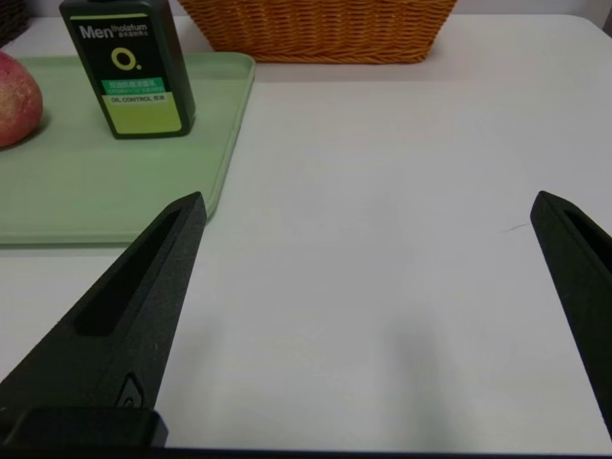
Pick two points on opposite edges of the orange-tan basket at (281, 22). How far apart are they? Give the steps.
Actual size ≈ 23.9 cm
Edges: (195, 23), (442, 23)
Apparent size = 442 - 195 = 247 px
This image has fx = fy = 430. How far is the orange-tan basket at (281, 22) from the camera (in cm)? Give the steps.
Distance from the camera = focal length * actual size / apparent size = 430 * 23.9 / 247 = 41.6 cm
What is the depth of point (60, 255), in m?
0.25
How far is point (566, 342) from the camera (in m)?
0.21
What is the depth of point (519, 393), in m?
0.19
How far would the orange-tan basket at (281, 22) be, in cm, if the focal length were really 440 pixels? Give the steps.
Distance from the camera = focal length * actual size / apparent size = 440 * 23.9 / 247 = 42.6 cm
